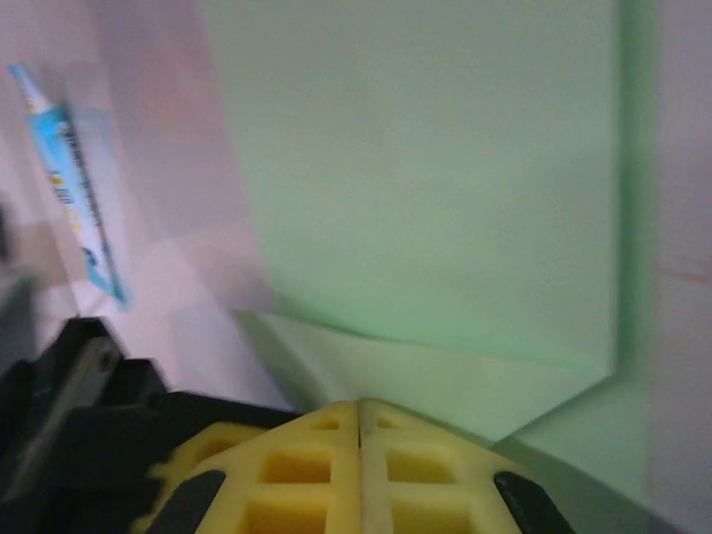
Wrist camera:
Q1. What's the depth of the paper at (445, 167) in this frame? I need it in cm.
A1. 7.3 centimeters

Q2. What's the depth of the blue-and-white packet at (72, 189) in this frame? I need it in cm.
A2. 28.9 centimeters

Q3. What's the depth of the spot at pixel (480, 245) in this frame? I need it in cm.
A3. 7.3 centimeters

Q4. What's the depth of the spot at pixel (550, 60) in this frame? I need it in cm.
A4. 5.6 centimeters

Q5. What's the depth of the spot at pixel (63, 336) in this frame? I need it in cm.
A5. 12.0 centimeters

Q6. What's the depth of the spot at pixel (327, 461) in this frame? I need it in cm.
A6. 7.1 centimeters

